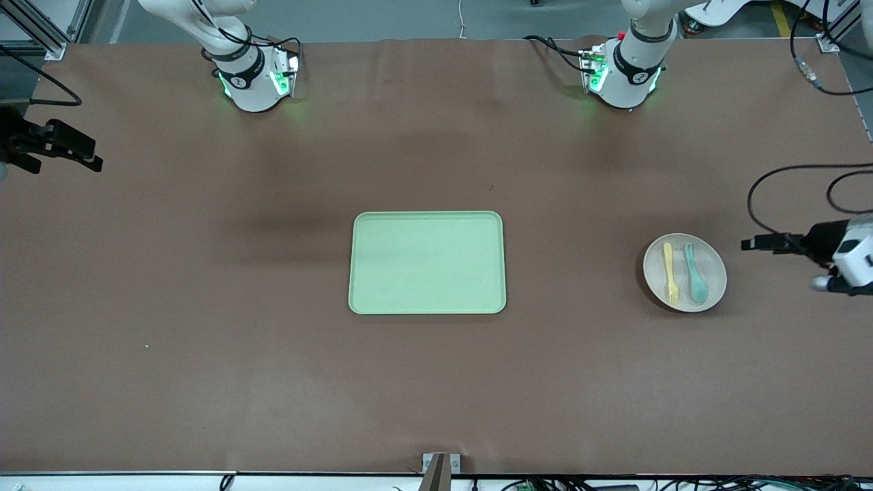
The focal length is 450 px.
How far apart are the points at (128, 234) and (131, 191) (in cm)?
12.7
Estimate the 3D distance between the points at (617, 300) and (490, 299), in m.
0.309
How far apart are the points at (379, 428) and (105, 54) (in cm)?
139.0
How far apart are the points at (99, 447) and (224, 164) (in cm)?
73.4
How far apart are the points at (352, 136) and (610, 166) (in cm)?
71.9
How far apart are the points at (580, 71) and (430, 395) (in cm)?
100.9
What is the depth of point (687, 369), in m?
1.029
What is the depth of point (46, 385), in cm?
103.3
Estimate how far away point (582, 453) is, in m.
0.969
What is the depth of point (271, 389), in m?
1.031
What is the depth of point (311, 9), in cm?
258.4
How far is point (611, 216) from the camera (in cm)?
116.8
